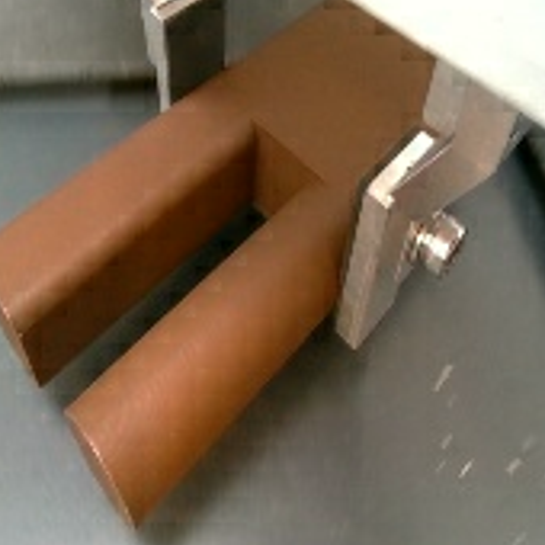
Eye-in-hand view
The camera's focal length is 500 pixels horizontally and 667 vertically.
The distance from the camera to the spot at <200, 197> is 5.8 in.
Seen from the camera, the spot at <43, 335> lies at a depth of 4.8 in.
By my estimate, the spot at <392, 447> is 5.3 in from the camera.
